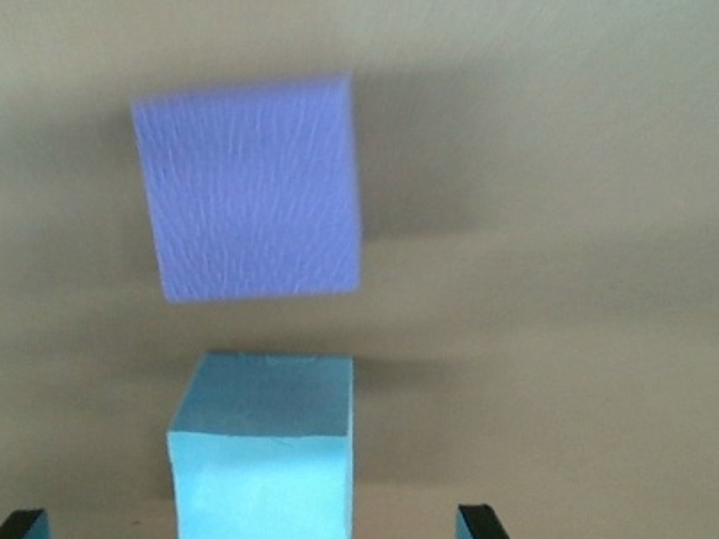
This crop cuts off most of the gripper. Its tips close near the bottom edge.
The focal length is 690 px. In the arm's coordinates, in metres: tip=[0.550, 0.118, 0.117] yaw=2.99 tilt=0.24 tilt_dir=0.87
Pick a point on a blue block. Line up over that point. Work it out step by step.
Blue block: at (262, 434)
Going straight down, the gripper lands at: (306, 325)
Gap right in the picture ≈ -0.009 m
Gap up in the picture ≈ -0.016 m
Picture right, in the arm's axes = (cos(yaw), sin(yaw)) = (cos(2.99), sin(2.99)) = (-0.989, 0.151)
Picture up, in the arm's axes = (-sin(yaw), cos(yaw)) = (-0.151, -0.989)
Move = gap right * picture right + gap up * picture up = -0.009 * (-0.989, 0.151) + (-0.016) * (-0.151, -0.989) = (0.011, 0.014) m
Goal = tip + move = (0.550, 0.118) + (0.011, 0.014) = (0.561, 0.132) m
Length of the move = sqrt(0.011^2 + 0.014^2) = 0.018 m
Lined up already (within 0.02 m)? 0.018 < 0.02, so yes
